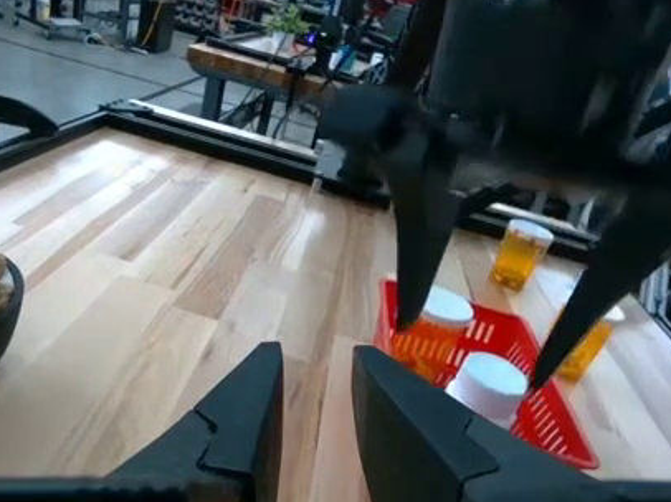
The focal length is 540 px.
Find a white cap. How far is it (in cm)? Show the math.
Location: (490, 385)
Endpoints: (461, 368), (519, 402)
Size in the image = sqrt((519 - 461)^2 + (402 - 368)^2) = 67 px
Actual size: about 3.4 cm
Distance from the camera = focal length * actual size / size in the image = 540 * 3.4 / 67 = 27.4 cm
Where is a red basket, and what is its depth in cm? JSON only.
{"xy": [499, 336], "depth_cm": 39.6}
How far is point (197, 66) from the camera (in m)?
1.74
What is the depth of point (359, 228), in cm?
64.0
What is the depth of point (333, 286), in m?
0.50
